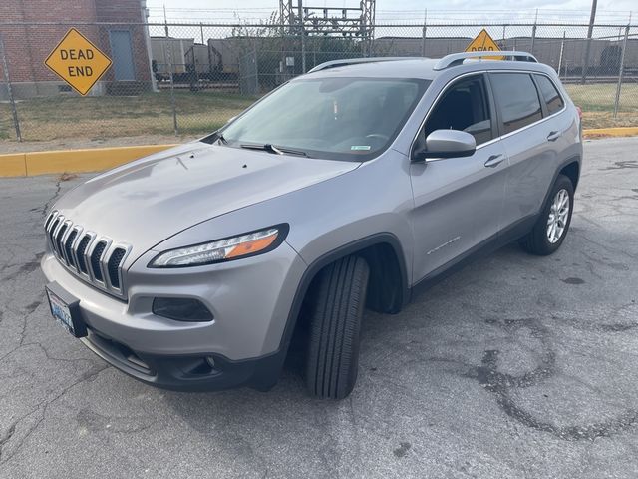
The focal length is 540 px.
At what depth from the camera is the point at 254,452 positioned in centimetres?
250

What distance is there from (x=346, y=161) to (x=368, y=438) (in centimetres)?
144

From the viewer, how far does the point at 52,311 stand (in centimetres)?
287

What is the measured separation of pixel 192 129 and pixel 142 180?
30.9 feet

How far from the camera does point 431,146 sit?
3.06 m

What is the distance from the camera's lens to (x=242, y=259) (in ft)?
7.53

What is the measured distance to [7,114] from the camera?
1492 cm

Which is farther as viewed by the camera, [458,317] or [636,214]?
[636,214]

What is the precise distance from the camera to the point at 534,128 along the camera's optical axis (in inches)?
169

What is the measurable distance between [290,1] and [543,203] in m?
22.8

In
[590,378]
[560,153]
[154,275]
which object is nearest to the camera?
[154,275]

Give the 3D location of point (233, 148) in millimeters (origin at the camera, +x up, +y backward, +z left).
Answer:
(600, -3541, 561)

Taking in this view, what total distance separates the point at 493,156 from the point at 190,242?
2.35 m

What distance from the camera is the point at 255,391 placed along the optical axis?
2.91 metres

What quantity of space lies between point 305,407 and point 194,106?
1541 cm

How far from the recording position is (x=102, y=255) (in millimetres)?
2430

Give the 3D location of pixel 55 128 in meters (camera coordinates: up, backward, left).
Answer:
(2.52, -12.18, 5.97)

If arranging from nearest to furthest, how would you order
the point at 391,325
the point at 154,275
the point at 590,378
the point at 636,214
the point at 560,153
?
the point at 154,275 < the point at 590,378 < the point at 391,325 < the point at 560,153 < the point at 636,214

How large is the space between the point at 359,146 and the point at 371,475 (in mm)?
1764

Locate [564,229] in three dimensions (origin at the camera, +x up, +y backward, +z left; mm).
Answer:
(97, -5008, -2287)

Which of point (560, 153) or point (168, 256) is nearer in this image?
point (168, 256)

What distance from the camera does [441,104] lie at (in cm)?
342

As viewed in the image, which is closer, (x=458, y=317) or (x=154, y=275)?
(x=154, y=275)
